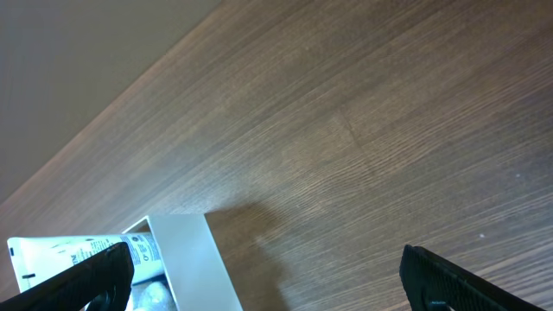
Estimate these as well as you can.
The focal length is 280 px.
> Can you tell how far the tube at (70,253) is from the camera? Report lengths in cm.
25.3 centimeters
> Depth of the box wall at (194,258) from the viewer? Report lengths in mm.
337 millimeters
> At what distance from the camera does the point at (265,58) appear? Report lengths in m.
0.418 meters
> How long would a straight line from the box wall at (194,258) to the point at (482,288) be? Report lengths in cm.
32.3 centimeters
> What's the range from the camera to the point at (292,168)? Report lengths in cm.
36.9 centimeters
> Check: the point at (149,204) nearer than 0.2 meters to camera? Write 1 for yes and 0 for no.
0
